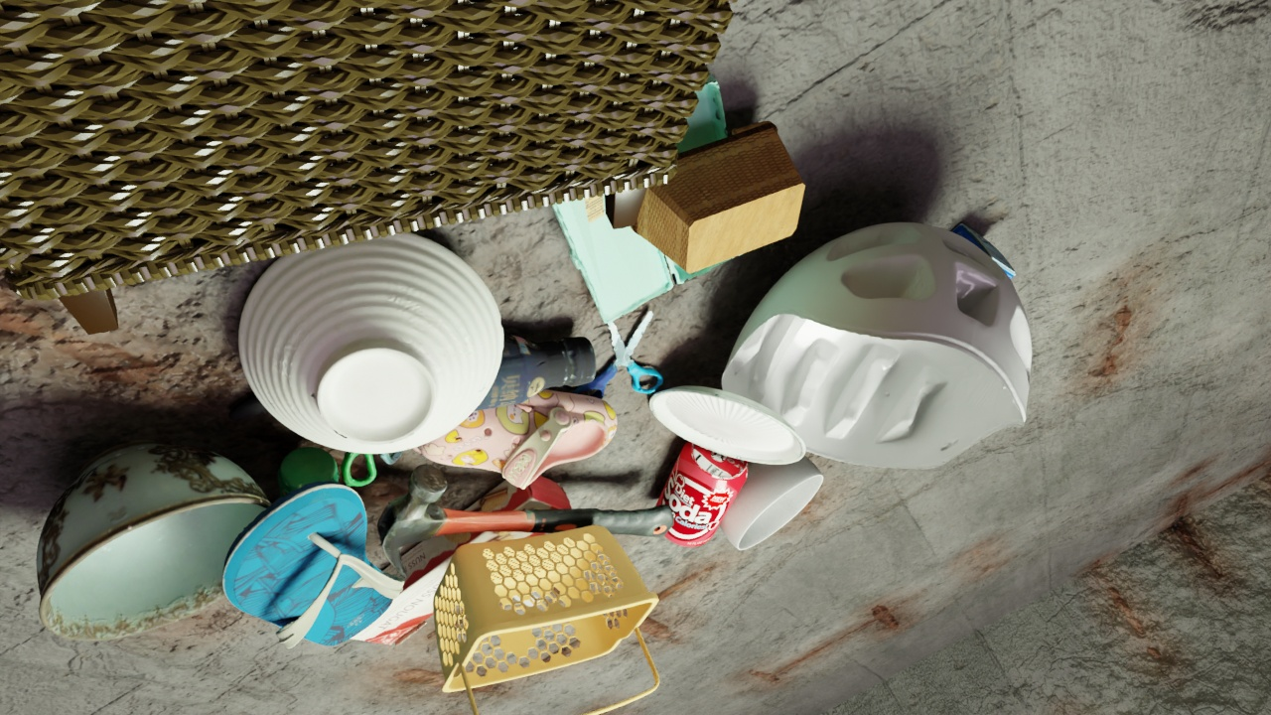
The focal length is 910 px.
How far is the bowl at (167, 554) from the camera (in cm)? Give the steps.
Opposite edges: (51, 508), (266, 508)
Physical span ~ 15.4 cm
Span in the image = 266 - 51 = 215 px
Depth = focal length * physical span / span in the image = 910 * 15.4 / 215 = 65.2 cm
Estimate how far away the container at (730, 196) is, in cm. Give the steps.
Opposite edges: (635, 232), (794, 165)
Physical span ~ 11.8 cm
Span in the image = sqrt((794 - 635)**2 + (232 - 165)**2) = 173 px
Depth = focal length * physical span / span in the image = 910 * 11.8 / 173 = 62.1 cm
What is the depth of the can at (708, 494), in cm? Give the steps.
Opposite edges: (718, 454), (677, 544)
Physical span ~ 10.9 cm
Span in the image = sqrt((718 - 677)**2 + (544 - 454)**2) = 99 px
Depth = focal length * physical span / span in the image = 910 * 10.9 / 99 = 100.2 cm
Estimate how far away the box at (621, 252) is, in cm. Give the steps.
Opposite edges: (712, 80), (603, 321)
Physical span ~ 19.3 cm
Span in the image = sqrt((712 - 603)**2 + (321 - 80)**2) = 265 px
Depth = focal length * physical span / span in the image = 910 * 19.3 / 265 = 66.3 cm
